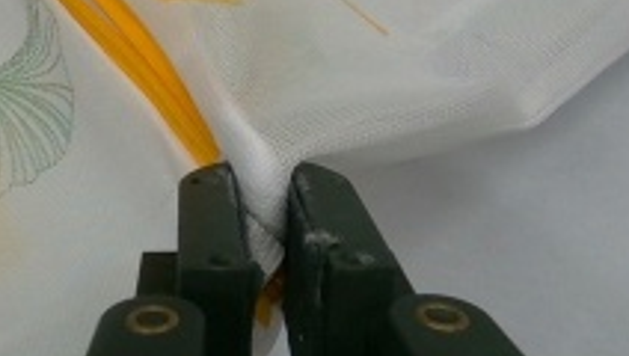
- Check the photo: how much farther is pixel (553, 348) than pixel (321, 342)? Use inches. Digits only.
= 2.8
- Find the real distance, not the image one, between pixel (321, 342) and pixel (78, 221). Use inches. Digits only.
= 4.0
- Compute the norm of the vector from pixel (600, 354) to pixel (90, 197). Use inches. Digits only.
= 4.9
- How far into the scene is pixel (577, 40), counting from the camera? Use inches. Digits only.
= 6.8
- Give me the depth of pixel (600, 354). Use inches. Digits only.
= 5.8
